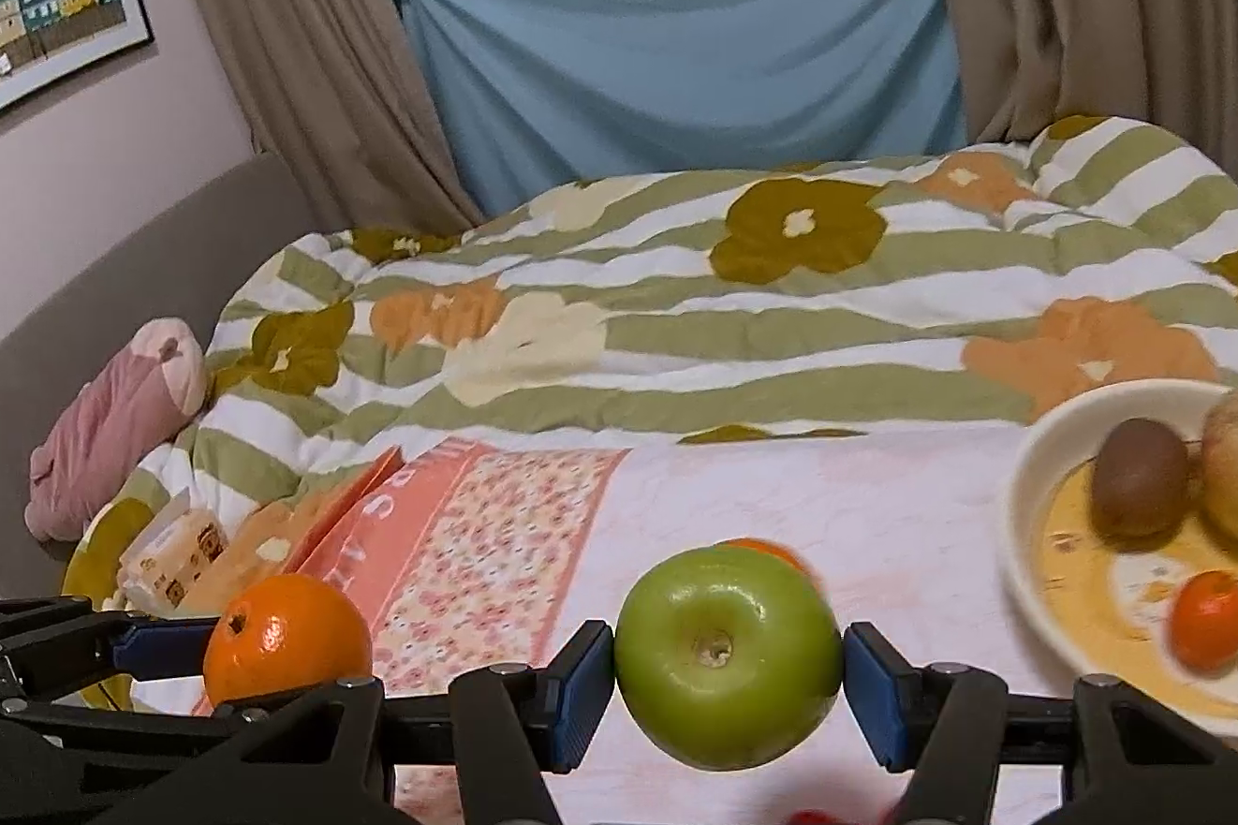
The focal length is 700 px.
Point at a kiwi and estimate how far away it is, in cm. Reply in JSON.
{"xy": [1142, 471], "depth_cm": 26.7}
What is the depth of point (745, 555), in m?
0.14
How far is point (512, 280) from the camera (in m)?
1.03
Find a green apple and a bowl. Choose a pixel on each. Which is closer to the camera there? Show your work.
Green apple: at (725, 640), depth ≈ 13.2 cm
Bowl: at (1068, 437), depth ≈ 31.2 cm
Comparison: 13.2 < 31.2
Closer: green apple
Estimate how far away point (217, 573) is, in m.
0.68
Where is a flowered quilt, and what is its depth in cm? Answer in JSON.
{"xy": [975, 285], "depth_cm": 76.9}
